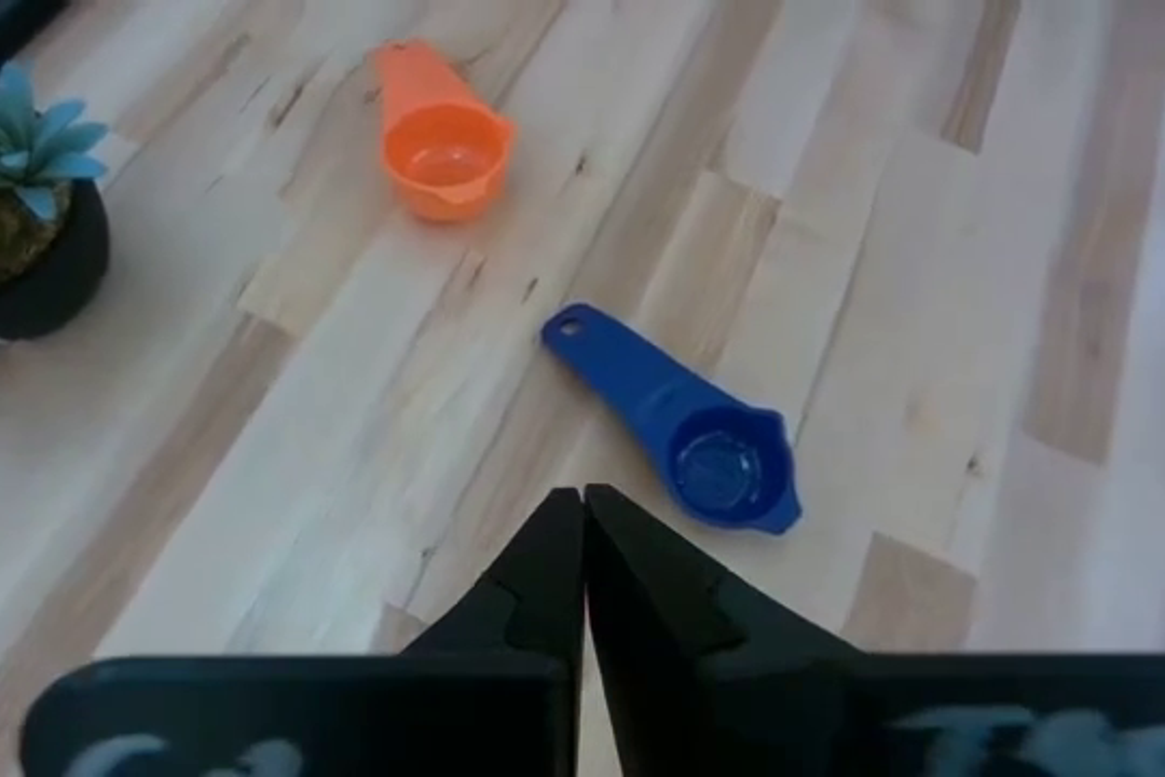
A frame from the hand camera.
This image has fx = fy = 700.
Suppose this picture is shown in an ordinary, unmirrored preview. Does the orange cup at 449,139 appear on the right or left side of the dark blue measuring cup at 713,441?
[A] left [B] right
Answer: [A]
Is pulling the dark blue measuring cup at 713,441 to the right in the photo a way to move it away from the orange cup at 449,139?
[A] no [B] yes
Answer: [B]
